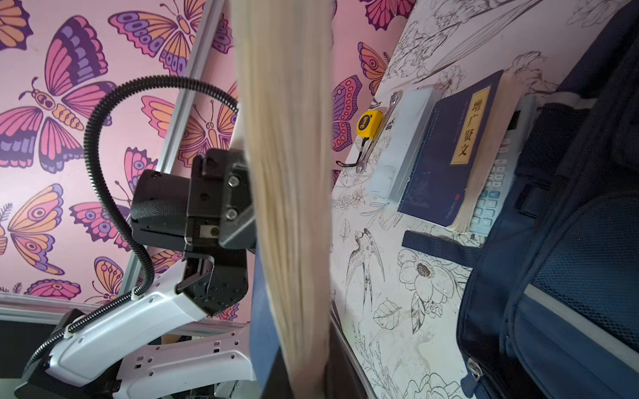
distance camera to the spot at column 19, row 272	50.4 cm
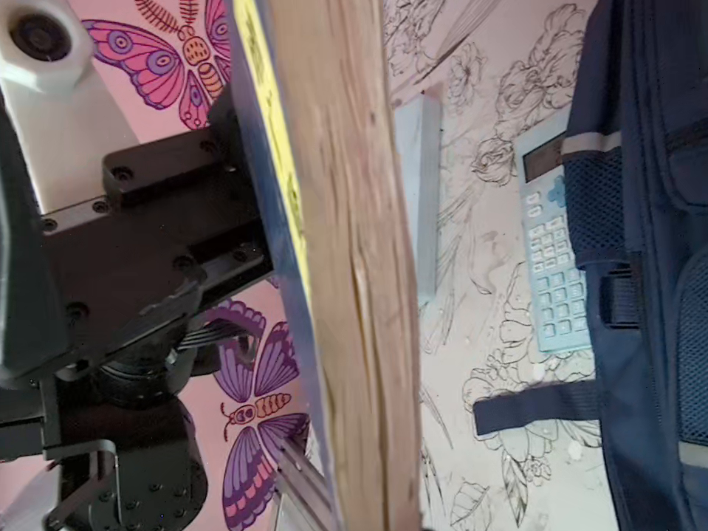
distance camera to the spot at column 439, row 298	47.5 cm
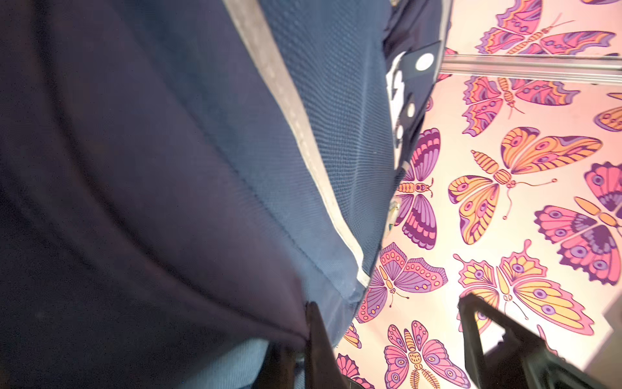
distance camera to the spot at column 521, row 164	54.1 cm
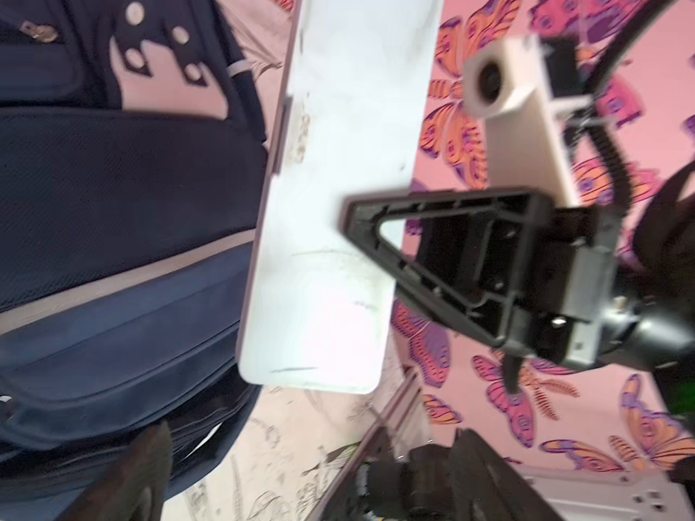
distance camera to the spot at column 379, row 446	58.5 cm
